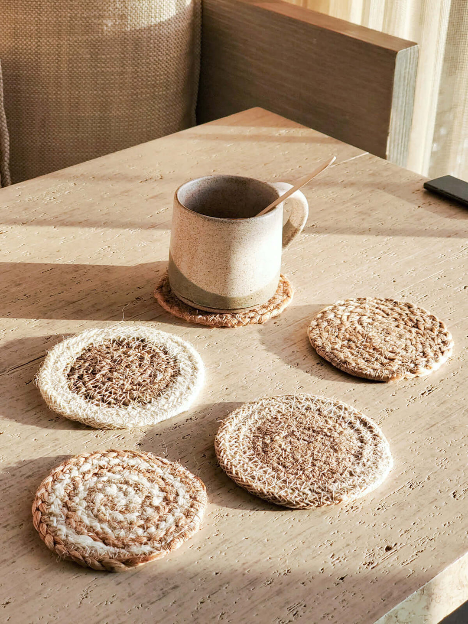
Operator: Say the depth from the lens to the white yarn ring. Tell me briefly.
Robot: 77.2 centimeters.
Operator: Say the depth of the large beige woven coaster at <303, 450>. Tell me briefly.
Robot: 71.7 centimeters.
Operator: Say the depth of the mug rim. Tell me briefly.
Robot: 83.2 centimeters.
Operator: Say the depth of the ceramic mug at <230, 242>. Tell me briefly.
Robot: 80.2 centimeters.
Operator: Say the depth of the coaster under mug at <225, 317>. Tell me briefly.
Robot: 84.1 centimeters.
